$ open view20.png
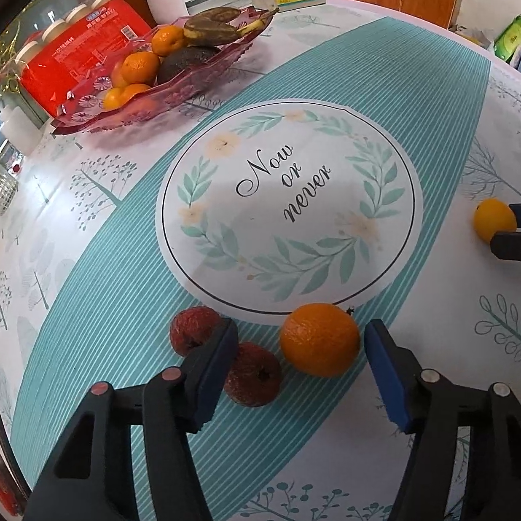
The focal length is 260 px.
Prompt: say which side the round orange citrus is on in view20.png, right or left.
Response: left

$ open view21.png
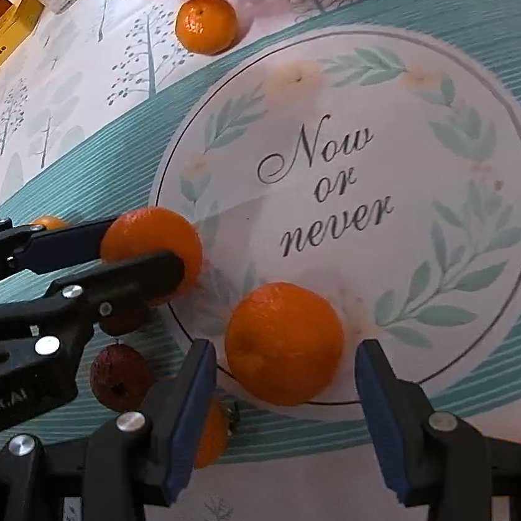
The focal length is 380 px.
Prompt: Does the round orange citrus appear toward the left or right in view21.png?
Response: left

